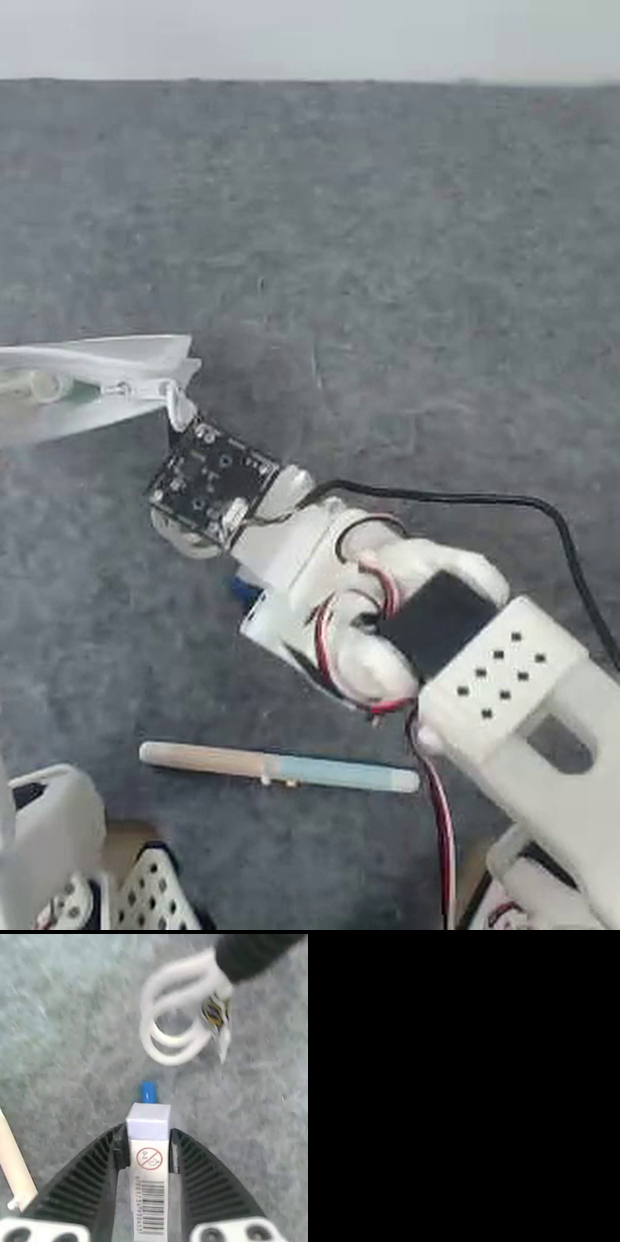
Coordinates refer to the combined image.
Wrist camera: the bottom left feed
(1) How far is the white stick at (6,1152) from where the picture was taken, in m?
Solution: 0.184 m
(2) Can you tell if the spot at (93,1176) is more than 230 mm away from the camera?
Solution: no
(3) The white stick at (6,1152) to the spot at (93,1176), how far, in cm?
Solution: 11.2 cm
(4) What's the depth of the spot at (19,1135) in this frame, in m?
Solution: 0.190 m
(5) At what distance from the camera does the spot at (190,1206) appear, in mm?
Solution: 87 mm
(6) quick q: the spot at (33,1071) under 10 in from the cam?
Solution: yes
